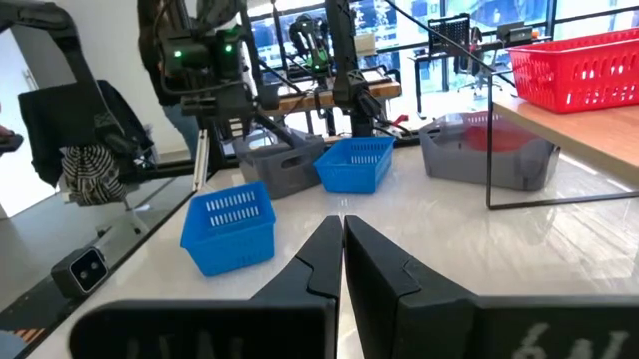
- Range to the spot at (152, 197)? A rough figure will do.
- 2432 mm
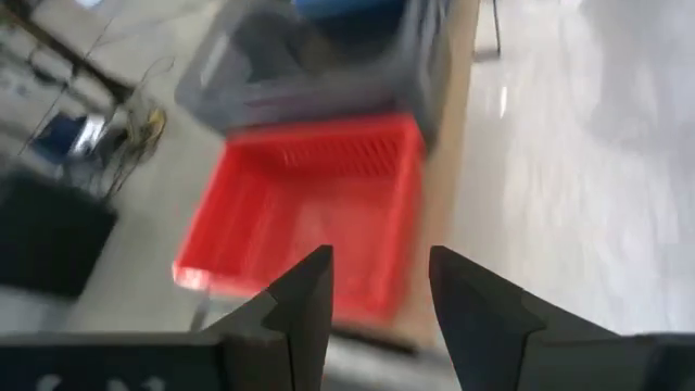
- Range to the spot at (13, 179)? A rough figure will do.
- 1791 mm
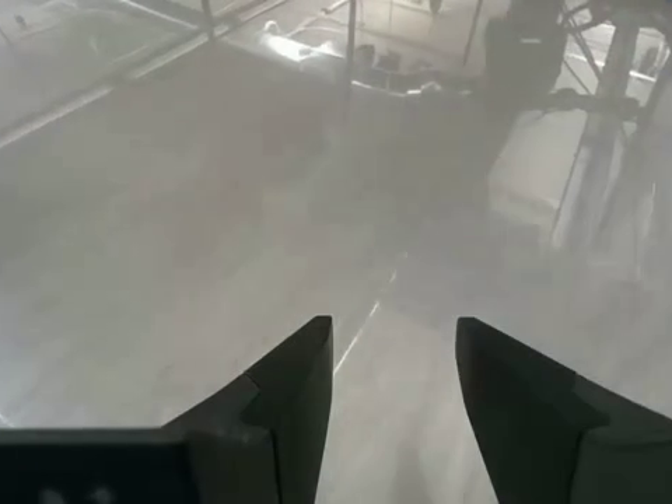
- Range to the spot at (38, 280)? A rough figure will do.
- 162 mm
